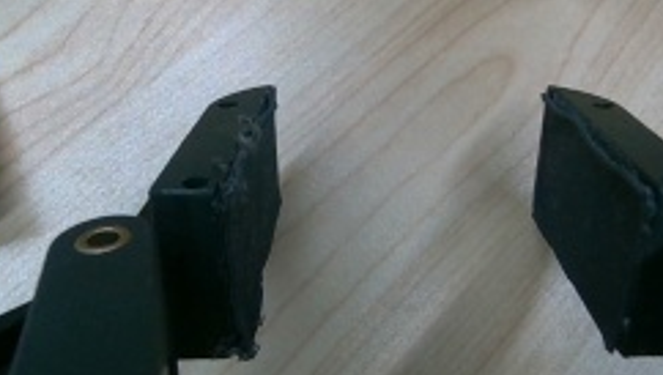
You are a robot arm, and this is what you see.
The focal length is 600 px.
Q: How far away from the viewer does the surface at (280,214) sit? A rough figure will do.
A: The camera is 11 cm from the surface at (280,214).
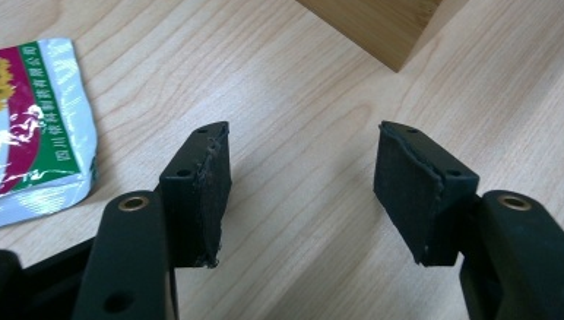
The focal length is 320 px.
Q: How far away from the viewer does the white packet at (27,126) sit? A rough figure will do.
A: The camera is 11 cm from the white packet at (27,126).
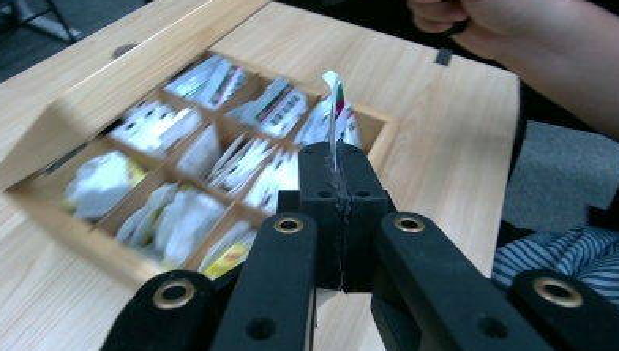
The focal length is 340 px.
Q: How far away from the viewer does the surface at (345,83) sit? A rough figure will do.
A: The camera is 47 cm from the surface at (345,83).
